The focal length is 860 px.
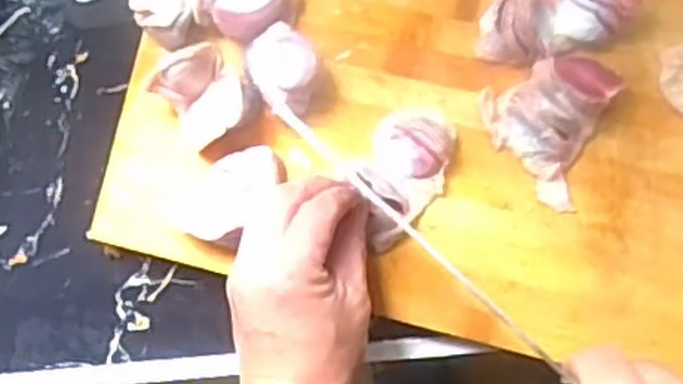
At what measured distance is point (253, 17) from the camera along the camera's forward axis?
47.8cm

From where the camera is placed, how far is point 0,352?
0.544 meters

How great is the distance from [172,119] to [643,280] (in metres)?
0.284

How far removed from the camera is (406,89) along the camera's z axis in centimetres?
49.8

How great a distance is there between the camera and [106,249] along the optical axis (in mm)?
533

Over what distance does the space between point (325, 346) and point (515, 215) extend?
140mm

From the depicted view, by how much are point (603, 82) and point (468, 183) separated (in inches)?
3.70

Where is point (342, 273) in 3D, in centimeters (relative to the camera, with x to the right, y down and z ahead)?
(0.0, 4.2, 45.5)

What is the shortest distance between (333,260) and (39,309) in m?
0.208

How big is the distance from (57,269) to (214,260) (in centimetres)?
11.3

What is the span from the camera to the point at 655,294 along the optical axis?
490 millimetres

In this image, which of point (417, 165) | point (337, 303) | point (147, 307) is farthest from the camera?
point (147, 307)

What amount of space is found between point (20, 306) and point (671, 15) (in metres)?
0.431

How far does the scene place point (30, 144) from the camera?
54.1cm

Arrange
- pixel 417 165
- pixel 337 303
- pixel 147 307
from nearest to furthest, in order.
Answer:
pixel 337 303 < pixel 417 165 < pixel 147 307

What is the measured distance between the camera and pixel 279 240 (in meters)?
0.441

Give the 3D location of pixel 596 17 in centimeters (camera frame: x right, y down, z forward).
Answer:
(14.1, -9.7, 47.1)

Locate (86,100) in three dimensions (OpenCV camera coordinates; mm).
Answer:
(-161, -58, 536)

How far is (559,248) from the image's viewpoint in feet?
1.620

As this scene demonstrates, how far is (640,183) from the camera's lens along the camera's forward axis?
19.23 inches

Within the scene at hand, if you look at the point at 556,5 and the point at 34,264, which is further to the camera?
the point at 34,264

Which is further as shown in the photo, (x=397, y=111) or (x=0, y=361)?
(x=0, y=361)
